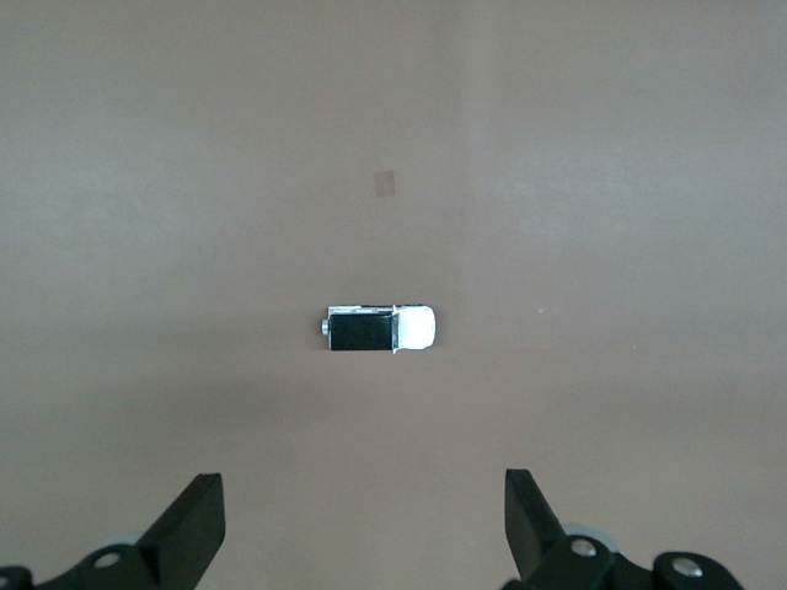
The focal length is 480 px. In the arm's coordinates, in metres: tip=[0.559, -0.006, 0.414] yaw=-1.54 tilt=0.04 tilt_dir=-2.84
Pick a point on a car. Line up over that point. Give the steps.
Car: pixel (395, 328)
Going straight down, the gripper lands at: (385, 313)
Offset right in the picture ~ 0.011 m
Offset up in the picture ~ -0.017 m
Picture right, in the arm's axes = (cos(yaw), sin(yaw)) = (cos(-1.54), sin(-1.54)) = (0.031, -1.000)
Picture up, in the arm's axes = (-sin(yaw), cos(yaw)) = (1.000, 0.031)
Move = offset right * picture right + offset up * picture up = 0.011 * (0.031, -1.000) + (-0.017) * (1.000, 0.031) = (-0.017, -0.012) m
Goal = tip + move = (0.559, -0.006) + (-0.017, -0.012) = (0.542, -0.018) m
Distance to move = sqrt((-0.017)**2 + (-0.012)**2) = 0.021 m
Already lined up (within 0.02 m)? 0.021 >= 0.02, so no
